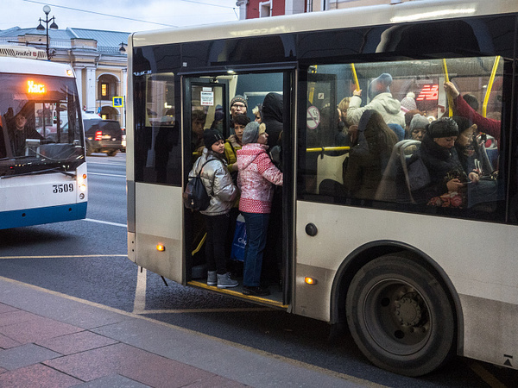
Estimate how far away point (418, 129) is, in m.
4.539
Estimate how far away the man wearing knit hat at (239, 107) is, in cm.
643.0
